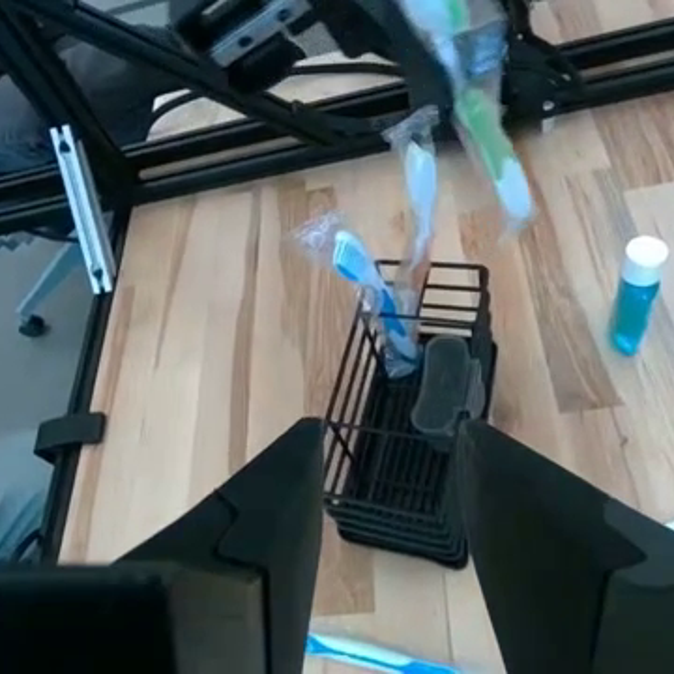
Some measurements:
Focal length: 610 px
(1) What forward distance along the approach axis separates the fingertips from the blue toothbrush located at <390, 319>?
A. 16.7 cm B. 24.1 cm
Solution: B
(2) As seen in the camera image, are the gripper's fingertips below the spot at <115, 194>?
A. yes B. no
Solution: A
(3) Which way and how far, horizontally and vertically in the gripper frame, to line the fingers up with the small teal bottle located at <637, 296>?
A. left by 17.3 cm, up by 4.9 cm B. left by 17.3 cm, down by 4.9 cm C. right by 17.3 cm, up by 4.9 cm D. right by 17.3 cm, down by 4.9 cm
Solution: D
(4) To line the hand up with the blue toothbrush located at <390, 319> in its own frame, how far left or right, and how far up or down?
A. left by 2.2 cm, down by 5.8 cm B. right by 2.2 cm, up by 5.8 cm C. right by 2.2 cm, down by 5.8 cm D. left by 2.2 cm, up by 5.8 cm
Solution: C
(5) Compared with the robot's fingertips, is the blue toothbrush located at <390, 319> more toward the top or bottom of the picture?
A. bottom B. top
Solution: B
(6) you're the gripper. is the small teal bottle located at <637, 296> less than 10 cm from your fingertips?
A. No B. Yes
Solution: A
